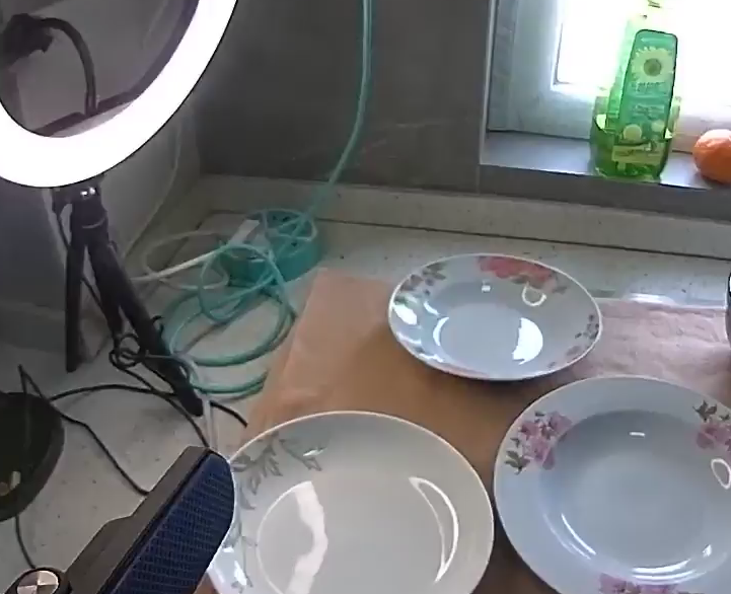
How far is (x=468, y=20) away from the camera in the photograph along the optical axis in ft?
1.989

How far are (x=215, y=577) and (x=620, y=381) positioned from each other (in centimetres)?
31.9

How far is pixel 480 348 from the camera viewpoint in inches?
20.50

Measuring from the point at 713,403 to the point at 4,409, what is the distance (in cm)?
60.5

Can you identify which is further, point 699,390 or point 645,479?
point 699,390

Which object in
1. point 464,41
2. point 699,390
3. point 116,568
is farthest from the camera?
point 464,41

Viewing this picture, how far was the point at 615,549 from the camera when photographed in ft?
1.148

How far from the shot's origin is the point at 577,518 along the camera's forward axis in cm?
37.3

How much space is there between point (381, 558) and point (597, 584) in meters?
0.133

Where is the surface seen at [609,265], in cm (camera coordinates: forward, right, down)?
(67.9, 28.1, -3.6)

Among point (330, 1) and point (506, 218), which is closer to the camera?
point (330, 1)

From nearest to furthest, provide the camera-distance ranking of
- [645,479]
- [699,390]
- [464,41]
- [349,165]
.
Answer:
1. [645,479]
2. [699,390]
3. [464,41]
4. [349,165]

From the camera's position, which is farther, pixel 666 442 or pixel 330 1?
pixel 330 1

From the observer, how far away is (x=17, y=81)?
0.406 meters

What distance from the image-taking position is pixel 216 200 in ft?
2.615

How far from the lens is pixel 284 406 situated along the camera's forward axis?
1.548ft

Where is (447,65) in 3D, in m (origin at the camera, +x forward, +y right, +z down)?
(0.642, 0.083, -0.252)

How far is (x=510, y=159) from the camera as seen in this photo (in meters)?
0.712

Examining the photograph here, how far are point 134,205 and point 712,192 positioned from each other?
2.179 ft

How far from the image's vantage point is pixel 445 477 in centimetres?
39.6

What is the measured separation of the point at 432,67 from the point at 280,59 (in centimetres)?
17.9

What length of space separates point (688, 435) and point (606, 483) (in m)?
0.075

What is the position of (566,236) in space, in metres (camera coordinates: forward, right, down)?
(0.713, 0.238, -0.072)
